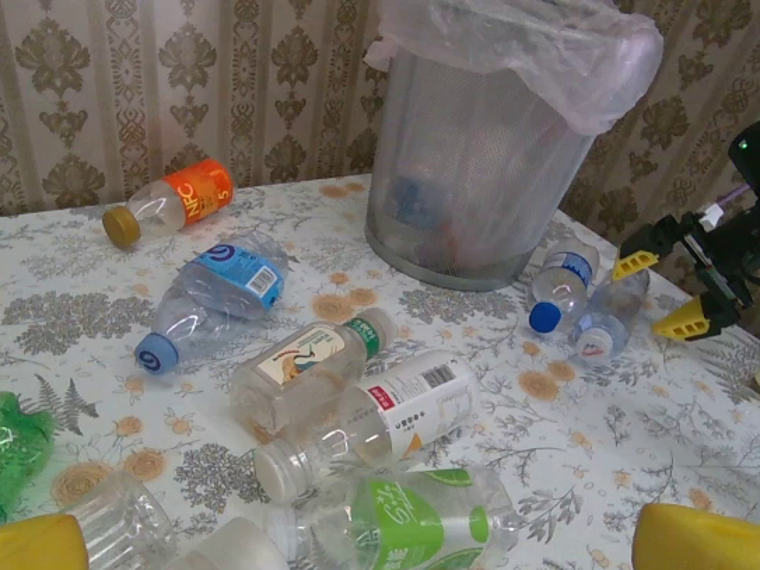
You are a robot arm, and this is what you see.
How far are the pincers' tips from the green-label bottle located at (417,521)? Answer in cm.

25.4 centimetres

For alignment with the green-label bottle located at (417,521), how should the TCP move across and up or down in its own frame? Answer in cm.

right 4.2 centimetres, then down 17.4 centimetres

